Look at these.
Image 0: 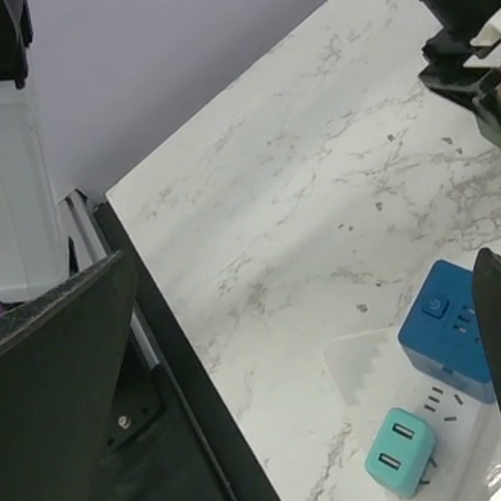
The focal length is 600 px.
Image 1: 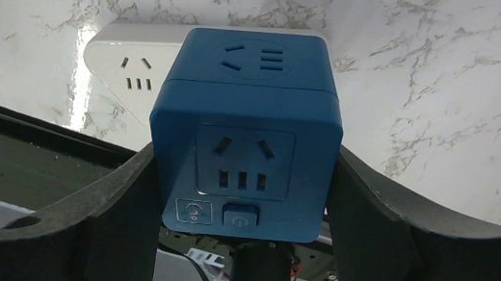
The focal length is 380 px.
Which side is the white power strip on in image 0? right
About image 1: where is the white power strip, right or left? left
